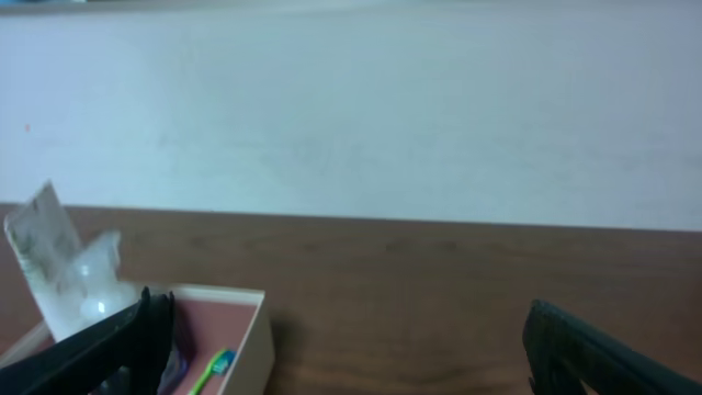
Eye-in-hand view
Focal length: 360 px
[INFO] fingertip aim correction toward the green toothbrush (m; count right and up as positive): [-0.14, -0.25]
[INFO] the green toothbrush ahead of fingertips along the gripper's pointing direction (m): 0.20
